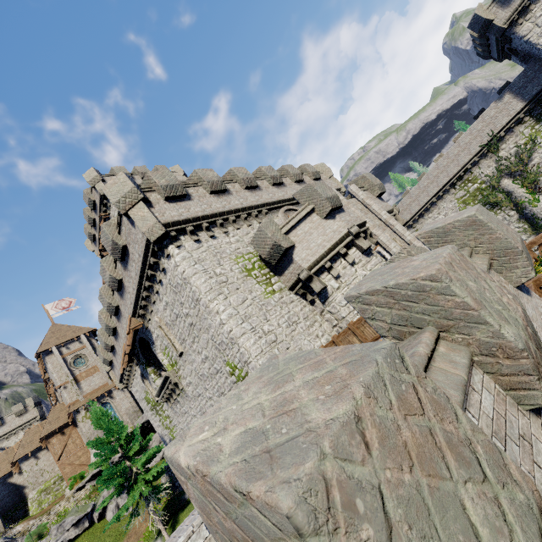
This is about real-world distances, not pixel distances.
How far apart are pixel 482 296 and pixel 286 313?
10.4 m

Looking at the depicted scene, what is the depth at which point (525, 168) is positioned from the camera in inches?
1144

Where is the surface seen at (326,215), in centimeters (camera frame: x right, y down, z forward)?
(284, -284, 1386)

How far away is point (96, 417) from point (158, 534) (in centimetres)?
909

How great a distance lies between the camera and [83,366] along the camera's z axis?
3641cm

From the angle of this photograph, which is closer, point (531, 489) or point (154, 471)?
point (531, 489)

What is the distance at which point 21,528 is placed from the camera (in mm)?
27688

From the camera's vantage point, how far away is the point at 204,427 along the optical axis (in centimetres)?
201

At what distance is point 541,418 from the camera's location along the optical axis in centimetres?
311

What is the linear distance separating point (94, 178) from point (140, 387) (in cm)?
2116

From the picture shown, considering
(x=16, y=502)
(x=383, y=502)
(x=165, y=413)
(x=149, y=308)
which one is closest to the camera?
(x=383, y=502)

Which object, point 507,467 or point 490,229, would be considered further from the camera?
point 490,229

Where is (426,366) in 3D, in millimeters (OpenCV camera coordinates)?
(1633, 1001, 2848)

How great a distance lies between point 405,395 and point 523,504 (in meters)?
0.84

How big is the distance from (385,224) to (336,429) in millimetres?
17835

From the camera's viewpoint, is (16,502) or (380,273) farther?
(16,502)

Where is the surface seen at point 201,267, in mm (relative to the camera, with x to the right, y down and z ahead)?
(-3295, -182, 12938)

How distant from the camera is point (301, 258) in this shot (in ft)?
45.1

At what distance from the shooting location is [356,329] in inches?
446

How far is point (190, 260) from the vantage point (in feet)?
42.4

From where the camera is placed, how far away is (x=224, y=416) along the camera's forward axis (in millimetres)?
2027

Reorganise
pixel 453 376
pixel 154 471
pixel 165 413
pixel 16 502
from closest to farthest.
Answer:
1. pixel 453 376
2. pixel 154 471
3. pixel 165 413
4. pixel 16 502

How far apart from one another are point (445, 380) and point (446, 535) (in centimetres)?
181
